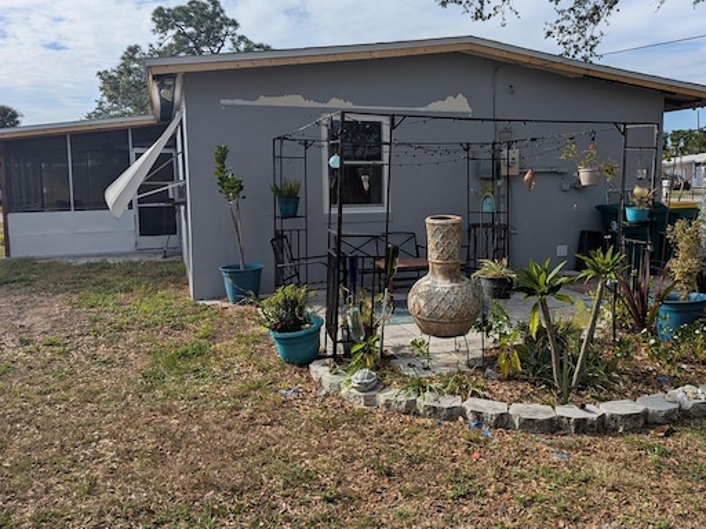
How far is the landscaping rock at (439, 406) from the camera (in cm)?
348.0
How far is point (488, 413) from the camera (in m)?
3.381
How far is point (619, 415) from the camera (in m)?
3.328
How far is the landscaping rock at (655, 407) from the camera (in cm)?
340.2
